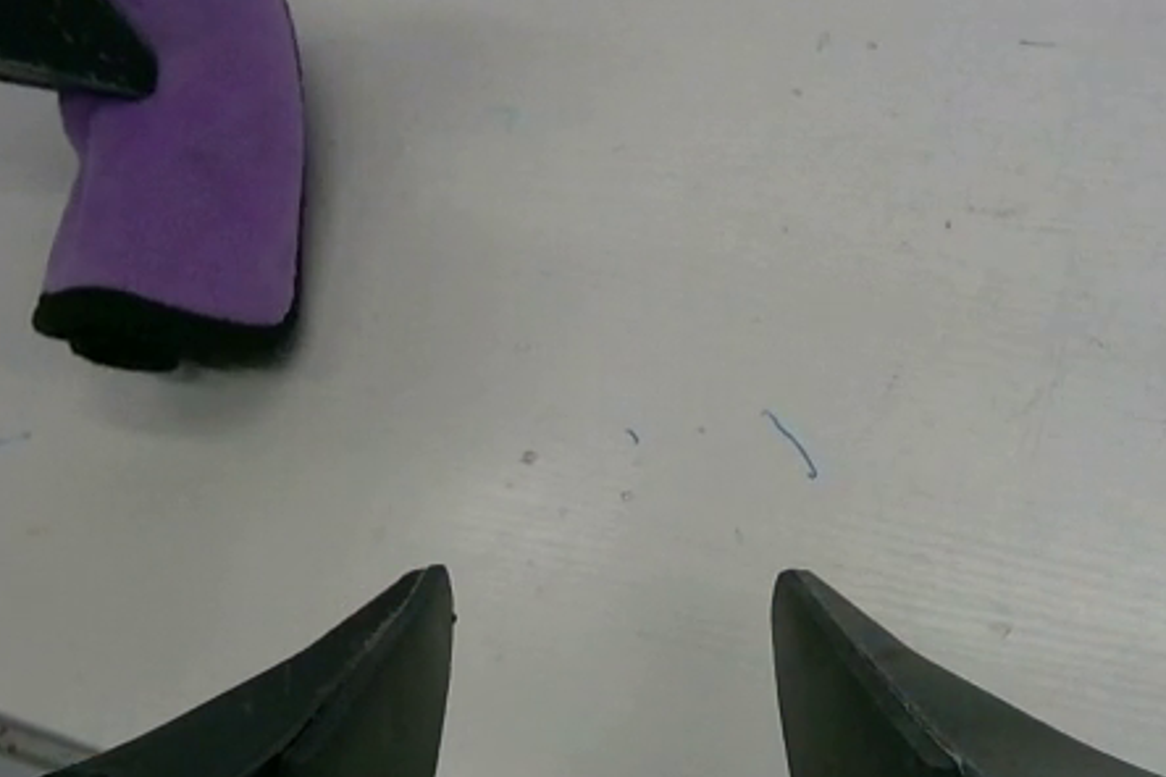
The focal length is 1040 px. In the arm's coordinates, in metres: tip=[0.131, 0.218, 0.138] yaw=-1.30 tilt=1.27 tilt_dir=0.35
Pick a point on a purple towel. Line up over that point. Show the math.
Purple towel: pixel (174, 261)
Where the gripper would land: (740, 726)
Offset right in the picture ≈ -0.146 m
Offset up in the picture ≈ 0.125 m
Picture right, in the arm's axes = (cos(yaw), sin(yaw)) = (cos(-1.30), sin(-1.30)) = (0.267, -0.964)
Picture up, in the arm's axes = (-sin(yaw), cos(yaw)) = (0.964, 0.267)
Move = offset right · picture right + offset up · picture up = -0.146 · (0.267, -0.964) + 0.125 · (0.964, 0.267) = (0.082, 0.174) m
New position = tip + move = (0.131, 0.218) + (0.082, 0.174) = (0.213, 0.392) m
Length of the move = √(0.082² + 0.174²) = 0.192 m
Lined up to begin with (within 0.02 m)? 0.192 ≥ 0.02, so no
